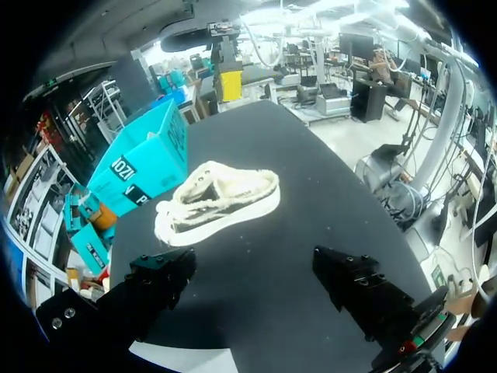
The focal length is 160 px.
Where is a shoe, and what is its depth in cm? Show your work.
Pixel: (227, 189)
Endpoints: (200, 165), (224, 226)
Apparent span = √((224 - 200)² + (226 - 165)²) = 66 px
True span ≈ 11.9 cm
Depth = focal length · true span / apparent span = 160 · 11.9 / 66 = 28.8 cm
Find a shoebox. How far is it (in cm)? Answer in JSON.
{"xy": [144, 163], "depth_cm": 32.6}
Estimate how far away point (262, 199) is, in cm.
28.1
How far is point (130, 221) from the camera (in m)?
0.373
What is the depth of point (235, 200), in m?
0.246
